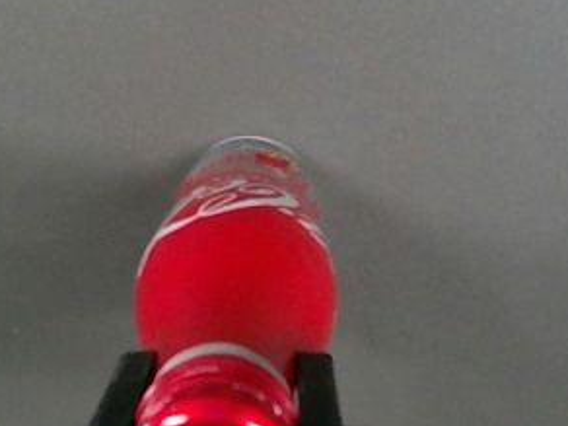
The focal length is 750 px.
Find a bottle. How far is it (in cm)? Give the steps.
Pixel: (236, 290)
Opposite edges: (140, 342), (315, 350)
Apparent size = sqrt((315 - 140)^2 + (350 - 342)^2) = 175 px
Real size ≈ 3.7 cm
Depth = focal length * real size / apparent size = 750 * 3.7 / 175 = 15.9 cm
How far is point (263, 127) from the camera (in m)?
0.290
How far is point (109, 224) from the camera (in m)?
0.297
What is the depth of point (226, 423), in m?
0.114
